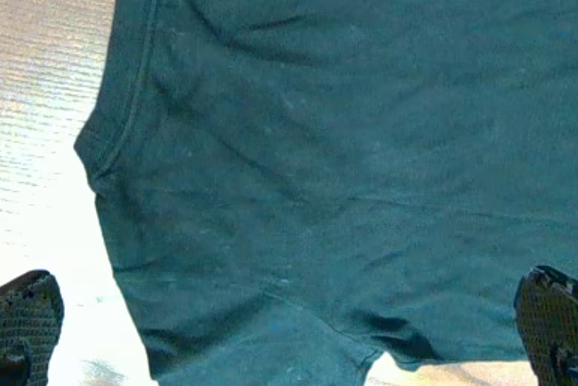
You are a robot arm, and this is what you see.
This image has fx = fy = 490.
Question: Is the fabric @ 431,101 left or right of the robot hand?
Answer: From what I can see, right.

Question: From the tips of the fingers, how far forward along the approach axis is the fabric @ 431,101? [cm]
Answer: Close to 21.2 cm.

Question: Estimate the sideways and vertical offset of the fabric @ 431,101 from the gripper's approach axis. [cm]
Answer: Go 8.9 cm right and 5.2 cm down.

